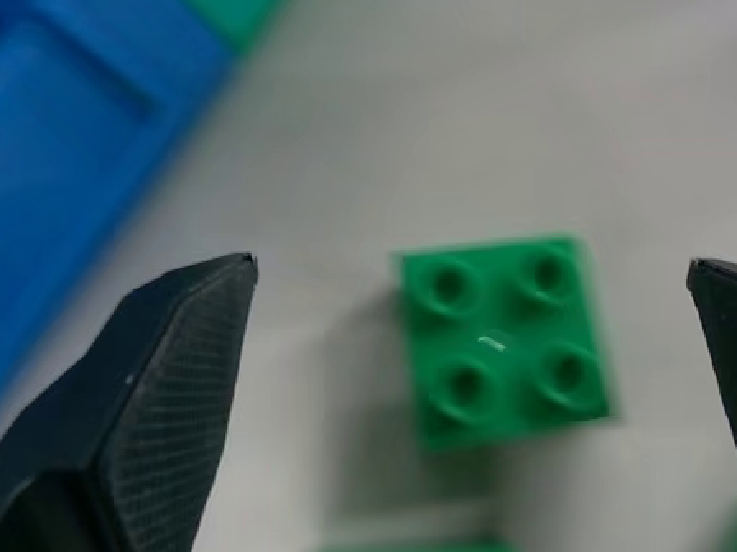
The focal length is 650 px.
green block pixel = (507, 340)
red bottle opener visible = no
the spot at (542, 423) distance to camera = 4.0 inches
